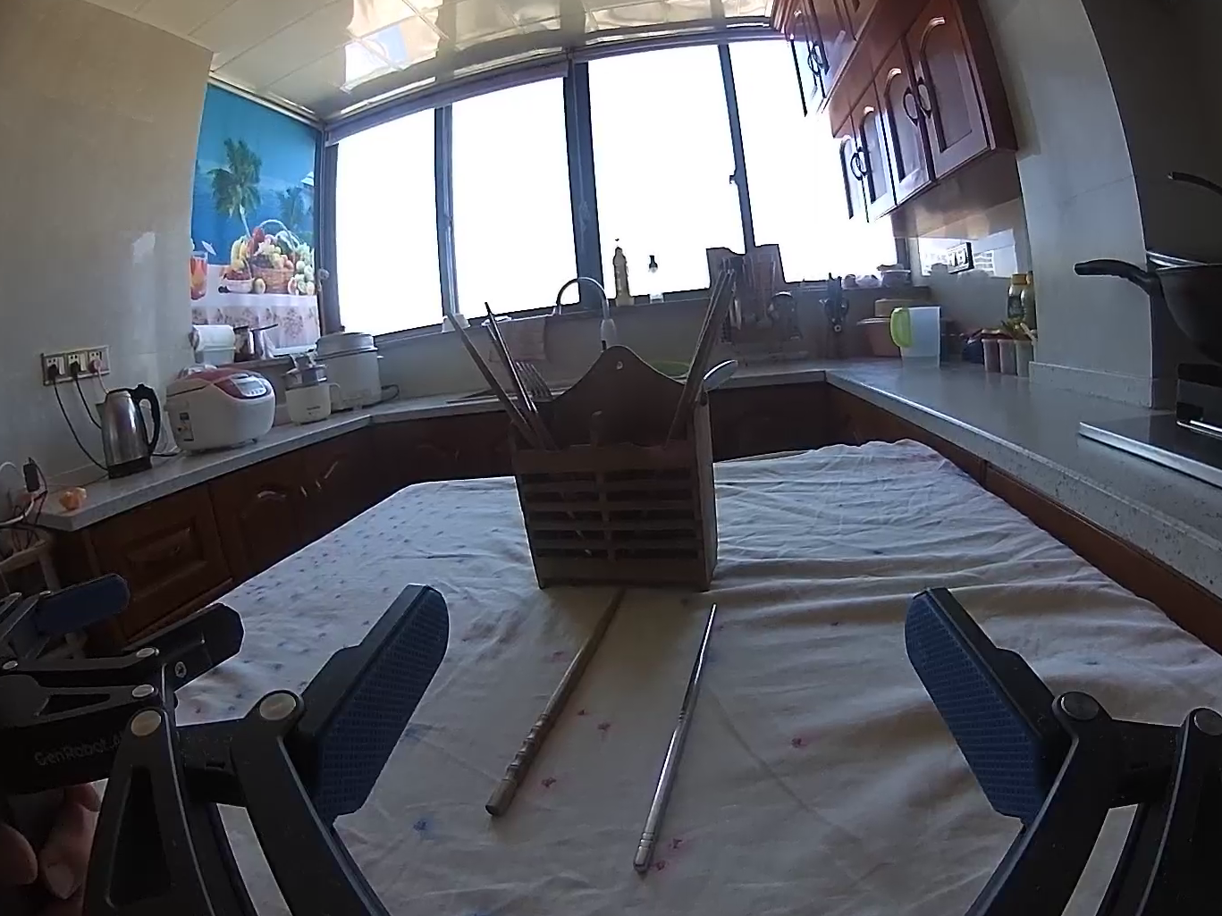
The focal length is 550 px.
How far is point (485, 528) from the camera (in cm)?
58.9
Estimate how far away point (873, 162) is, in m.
1.563
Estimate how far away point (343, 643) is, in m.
0.334
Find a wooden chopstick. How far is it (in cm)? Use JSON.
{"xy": [535, 737], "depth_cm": 23.9}
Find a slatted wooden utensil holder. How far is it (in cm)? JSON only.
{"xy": [619, 508], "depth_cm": 40.7}
